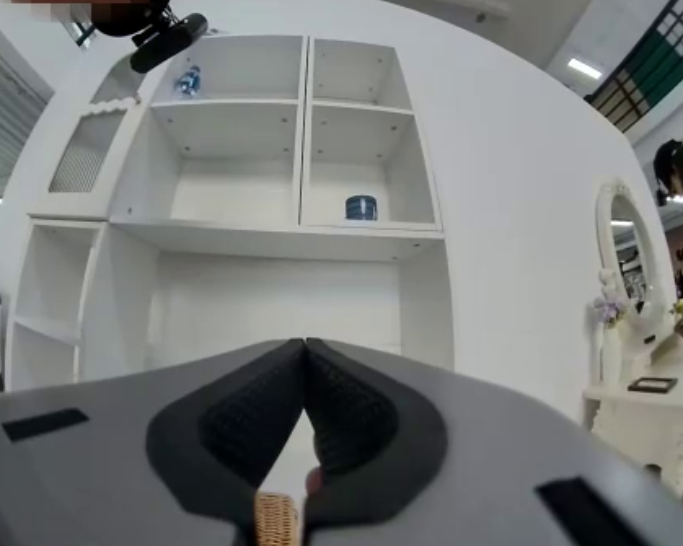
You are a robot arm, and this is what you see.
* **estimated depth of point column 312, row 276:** 68.5 cm.
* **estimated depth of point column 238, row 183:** 66.4 cm.
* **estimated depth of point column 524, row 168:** 82.1 cm.
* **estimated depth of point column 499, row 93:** 89.2 cm.
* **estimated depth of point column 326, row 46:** 55.1 cm.
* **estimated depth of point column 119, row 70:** 40.1 cm.
